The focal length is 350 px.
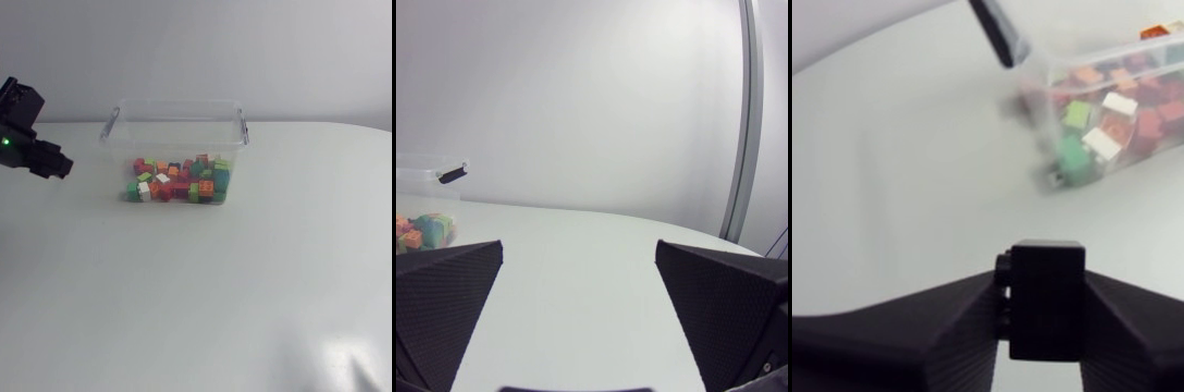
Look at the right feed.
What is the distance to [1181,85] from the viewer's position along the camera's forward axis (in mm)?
208

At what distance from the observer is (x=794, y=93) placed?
0.484 meters

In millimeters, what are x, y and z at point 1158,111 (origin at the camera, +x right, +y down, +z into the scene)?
(127, -63, 235)

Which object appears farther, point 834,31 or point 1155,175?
point 834,31

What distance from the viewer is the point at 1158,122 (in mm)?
252

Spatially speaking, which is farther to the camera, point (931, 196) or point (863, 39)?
point (863, 39)

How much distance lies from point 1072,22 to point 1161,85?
161 mm

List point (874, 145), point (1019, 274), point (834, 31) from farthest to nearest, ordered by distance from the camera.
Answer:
point (834, 31)
point (874, 145)
point (1019, 274)

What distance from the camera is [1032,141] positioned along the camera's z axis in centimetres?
35.4

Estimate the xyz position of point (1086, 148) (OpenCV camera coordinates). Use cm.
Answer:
(7.5, -3.6, 26.0)

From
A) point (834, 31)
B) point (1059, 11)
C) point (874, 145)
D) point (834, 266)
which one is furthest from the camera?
point (834, 31)

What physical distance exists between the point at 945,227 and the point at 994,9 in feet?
0.651

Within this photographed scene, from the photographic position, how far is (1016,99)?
15.11 inches

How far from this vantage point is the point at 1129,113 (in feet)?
0.741

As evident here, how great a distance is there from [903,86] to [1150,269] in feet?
1.177

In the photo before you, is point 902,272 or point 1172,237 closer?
point 1172,237

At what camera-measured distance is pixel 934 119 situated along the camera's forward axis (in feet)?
1.287

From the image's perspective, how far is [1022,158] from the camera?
0.347m

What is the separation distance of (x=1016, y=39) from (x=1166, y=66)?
0.088 metres

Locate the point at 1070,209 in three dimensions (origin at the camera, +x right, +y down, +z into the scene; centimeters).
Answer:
(7.5, 1.2, 31.2)

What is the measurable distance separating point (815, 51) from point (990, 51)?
0.314 m

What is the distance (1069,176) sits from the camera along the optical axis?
0.996 feet

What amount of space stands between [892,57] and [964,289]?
46.3 centimetres
